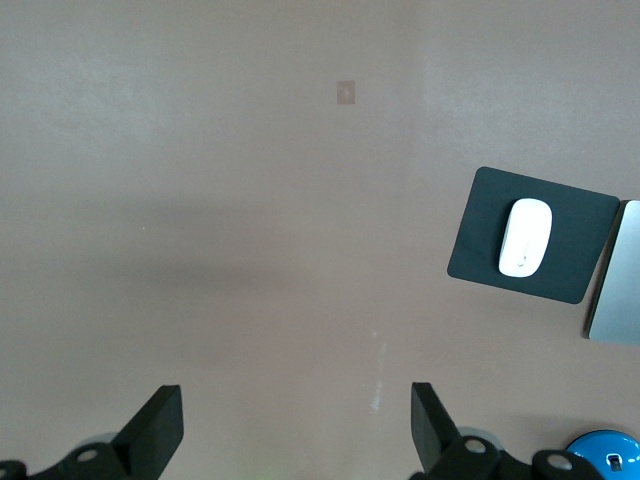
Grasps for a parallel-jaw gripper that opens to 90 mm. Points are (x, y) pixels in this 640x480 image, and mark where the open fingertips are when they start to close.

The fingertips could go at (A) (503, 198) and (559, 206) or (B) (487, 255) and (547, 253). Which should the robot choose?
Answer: B

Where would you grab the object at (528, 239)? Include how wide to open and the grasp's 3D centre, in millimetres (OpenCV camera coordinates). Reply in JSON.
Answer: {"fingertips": [[491, 229], [551, 240]], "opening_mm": 87, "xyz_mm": [280, -14, 543]}

